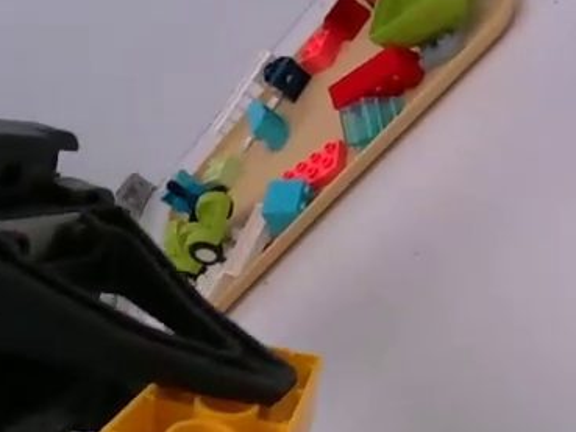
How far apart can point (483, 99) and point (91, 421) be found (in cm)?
30.5

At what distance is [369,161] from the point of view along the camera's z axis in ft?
1.416

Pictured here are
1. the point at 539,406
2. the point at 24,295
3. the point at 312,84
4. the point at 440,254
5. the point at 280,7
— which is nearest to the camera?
the point at 24,295

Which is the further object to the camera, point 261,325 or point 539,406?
point 261,325

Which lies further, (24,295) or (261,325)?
(261,325)

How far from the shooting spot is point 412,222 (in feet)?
1.200

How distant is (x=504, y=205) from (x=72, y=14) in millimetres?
600

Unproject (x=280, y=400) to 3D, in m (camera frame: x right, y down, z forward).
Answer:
(-0.002, 0.038, 0.123)

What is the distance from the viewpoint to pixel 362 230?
1.319ft

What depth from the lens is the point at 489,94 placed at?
37.8 centimetres

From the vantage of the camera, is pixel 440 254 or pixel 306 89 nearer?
pixel 440 254

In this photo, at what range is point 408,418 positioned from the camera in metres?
0.284

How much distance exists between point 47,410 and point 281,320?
278mm

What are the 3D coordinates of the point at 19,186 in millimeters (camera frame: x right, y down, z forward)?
(-70, -8, 161)

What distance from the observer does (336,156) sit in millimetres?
458

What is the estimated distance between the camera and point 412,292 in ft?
1.086

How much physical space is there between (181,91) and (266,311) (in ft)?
1.453

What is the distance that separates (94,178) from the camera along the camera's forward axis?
83.8cm

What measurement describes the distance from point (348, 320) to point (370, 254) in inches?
1.76

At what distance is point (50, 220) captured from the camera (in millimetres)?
148

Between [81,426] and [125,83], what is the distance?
674 mm

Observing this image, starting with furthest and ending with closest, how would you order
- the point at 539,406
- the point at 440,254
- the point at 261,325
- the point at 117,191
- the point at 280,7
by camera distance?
the point at 117,191 → the point at 280,7 → the point at 261,325 → the point at 440,254 → the point at 539,406

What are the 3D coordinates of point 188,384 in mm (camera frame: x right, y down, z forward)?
(-20, 34, 120)
